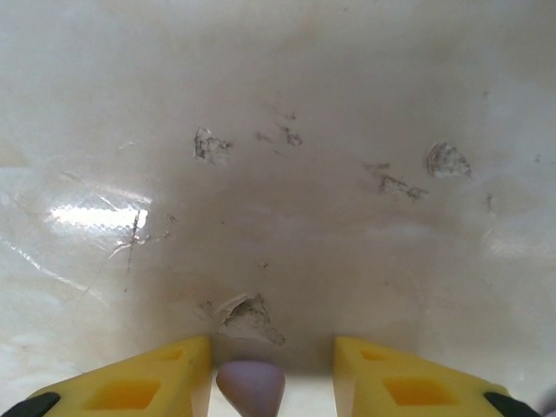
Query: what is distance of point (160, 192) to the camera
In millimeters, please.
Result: 76 mm from the camera.
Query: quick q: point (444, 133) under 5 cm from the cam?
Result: No.
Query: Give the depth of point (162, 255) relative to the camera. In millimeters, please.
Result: About 81 mm from the camera.
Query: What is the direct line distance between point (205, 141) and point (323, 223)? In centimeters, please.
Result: Close to 3 cm.
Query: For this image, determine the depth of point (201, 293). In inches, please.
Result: It's roughly 3 in from the lens.
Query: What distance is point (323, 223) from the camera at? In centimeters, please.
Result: I'd say 8 cm.
